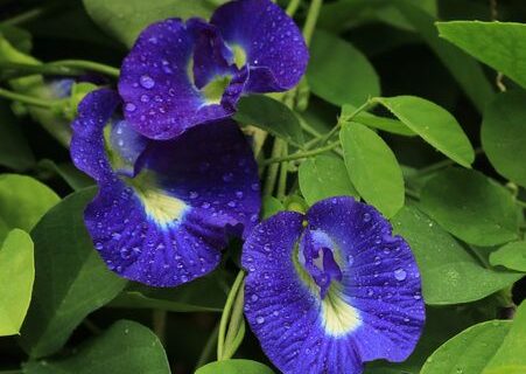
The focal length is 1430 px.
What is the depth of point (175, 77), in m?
0.313
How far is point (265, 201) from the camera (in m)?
0.312
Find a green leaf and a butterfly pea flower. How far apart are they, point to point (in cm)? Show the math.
Green leaf: pixel (64, 277), depth ≈ 31.4 cm
Butterfly pea flower: pixel (162, 192), depth ≈ 31.2 cm
Gap in the image plane ≈ 2.9 cm
Depth gap = 31.4 − 31.2 = 0.2 cm
Total distance = √(gap in the image plane² + depth gap²) = √(2.9² + 0.2²) = 2.9 cm
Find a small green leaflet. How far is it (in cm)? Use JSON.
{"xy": [432, 125], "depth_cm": 31.0}
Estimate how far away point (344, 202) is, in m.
0.290
